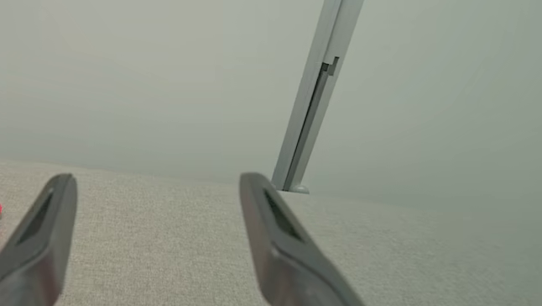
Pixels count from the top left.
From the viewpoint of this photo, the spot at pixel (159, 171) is 768 mm away.
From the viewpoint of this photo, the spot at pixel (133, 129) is 723 mm away.
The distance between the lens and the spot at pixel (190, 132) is 757 mm.
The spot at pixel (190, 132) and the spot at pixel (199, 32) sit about 181 mm from each other.
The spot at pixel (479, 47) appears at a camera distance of 847 mm.
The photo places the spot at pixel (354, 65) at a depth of 803 mm.
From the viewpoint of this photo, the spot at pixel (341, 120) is 844 mm away.
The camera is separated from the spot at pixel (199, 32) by 693 mm.
